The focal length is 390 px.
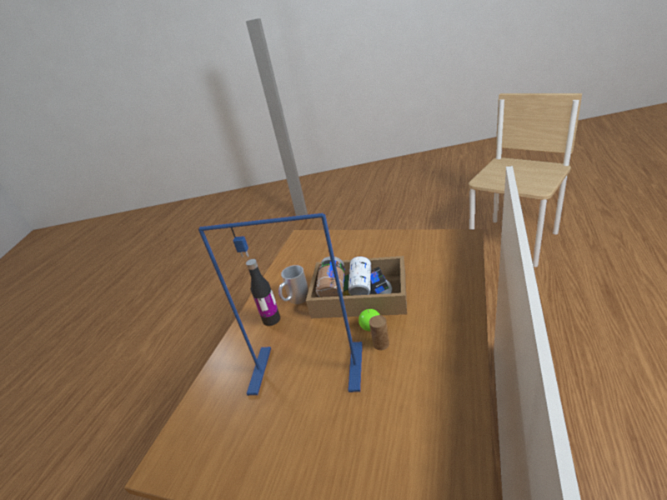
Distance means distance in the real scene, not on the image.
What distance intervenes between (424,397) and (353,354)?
20.2cm

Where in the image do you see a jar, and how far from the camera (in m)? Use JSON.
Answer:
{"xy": [328, 278], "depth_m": 1.214}

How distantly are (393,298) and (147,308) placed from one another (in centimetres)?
201.6

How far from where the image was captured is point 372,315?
44.27 inches

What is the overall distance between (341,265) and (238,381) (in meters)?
0.465

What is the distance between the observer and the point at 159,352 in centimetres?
221.9

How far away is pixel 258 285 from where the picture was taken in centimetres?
116.8

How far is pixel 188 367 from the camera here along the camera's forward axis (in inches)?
82.00

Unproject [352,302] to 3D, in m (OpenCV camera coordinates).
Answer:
(0.056, 0.159, 1.185)

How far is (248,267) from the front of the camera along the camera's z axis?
114.1 centimetres

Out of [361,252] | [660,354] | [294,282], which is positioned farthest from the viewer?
[660,354]

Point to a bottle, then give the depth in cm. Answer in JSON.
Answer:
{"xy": [263, 295], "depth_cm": 118.1}

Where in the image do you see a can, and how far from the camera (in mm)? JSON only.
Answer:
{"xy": [359, 277], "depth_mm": 1203}

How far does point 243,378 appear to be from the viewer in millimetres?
1089

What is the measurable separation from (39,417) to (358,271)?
189.5 cm

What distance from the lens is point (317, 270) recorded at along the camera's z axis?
1.325 metres

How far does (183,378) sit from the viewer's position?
202.7 centimetres

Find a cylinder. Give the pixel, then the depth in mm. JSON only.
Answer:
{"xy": [379, 332], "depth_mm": 1050}

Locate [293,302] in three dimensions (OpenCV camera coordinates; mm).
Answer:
(-135, 174, 1316)

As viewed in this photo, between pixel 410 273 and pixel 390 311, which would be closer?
pixel 390 311

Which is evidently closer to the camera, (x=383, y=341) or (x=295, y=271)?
(x=383, y=341)
